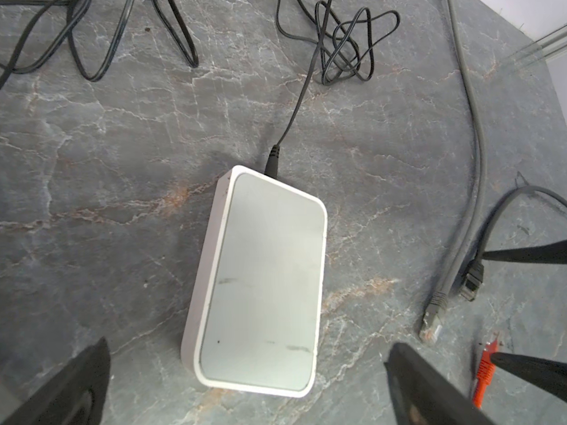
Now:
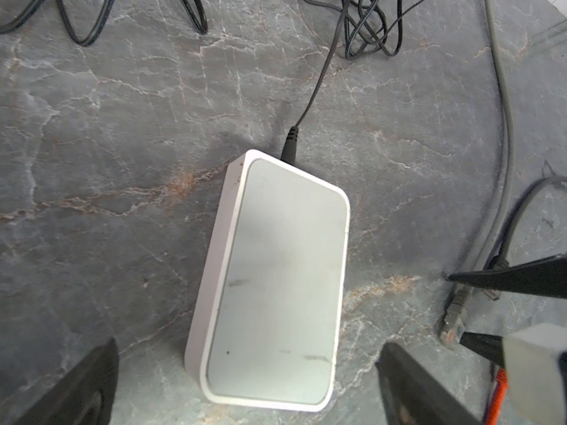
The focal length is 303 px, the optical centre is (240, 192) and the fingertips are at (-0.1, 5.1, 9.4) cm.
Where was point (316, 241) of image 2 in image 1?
[297, 245]
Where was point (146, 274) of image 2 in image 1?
[146, 275]
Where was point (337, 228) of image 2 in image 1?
[316, 233]
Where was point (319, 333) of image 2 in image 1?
[301, 326]
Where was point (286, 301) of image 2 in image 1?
[271, 298]
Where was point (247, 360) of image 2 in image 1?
[236, 349]
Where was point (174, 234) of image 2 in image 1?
[171, 241]
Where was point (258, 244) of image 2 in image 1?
[244, 247]
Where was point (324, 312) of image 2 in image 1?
[306, 308]
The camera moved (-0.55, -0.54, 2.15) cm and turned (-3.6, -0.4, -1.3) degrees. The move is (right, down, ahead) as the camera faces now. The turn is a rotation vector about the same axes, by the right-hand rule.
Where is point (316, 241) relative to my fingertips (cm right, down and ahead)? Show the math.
In image 1: (297, 245)
Lens distortion: small
With the camera's turn undone = (297, 245) rotated by (3.6, 0.4, 1.3) degrees = (298, 227)
Shift in x = 298 − 316 = -18 px
Pixels from centre = 298 − 240 = 58 px
Depth = (focal length × move right − pixels from centre × move ahead) / shift = (303 × (-0.55) − 58 × 2.15) / (-18) = (-166.65 − 124.7) / (-18) = -291.35 / (-18) = 16.2 cm
Right of the camera = (x − centre x) × depth / focal length = (316 − 240) × 16.2 / 303 = 4.1 cm
Down from the camera = (y − centre y) × depth / focal length = (241 − 192) × 16.2 / 303 = 2.6 cm
From the fingertips = (right, down, depth) − fingertips = (4.1, 2.6, 16.2) − (-0.1, 5.1, 9.4) = (4.2, -2.5, 6.8) cm
Would the fingertips close on that exact spot? no
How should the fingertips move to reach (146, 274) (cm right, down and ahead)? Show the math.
In image 1: (146, 275)
Lens distortion: small
With the camera's turn undone = (146, 275) rotated by (3.6, 0.4, 1.3) degrees = (148, 253)
Shift in y = 253 − 274 = -21 px
Pixels from centre = 253 − 192 = 61 px
Depth = (focal length × move down − pixels from centre × move ahead) / shift = (303 × (-0.54) − 61 × 2.15) / (-21) = (-163.62 − 131.15) / (-21) = -294.77 / (-21) = 14.0 cm
Right of the camera ≈ -4.4 cm
Down from the camera ≈ 3.6 cm
From the fingertips = (right, down, depth) − fingertips = (-4.4, 3.6, 14.0) − (-0.1, 5.1, 9.4) = (-4.3, -1.5, 4.6) cm
Would the fingertips close on that exact spot? no
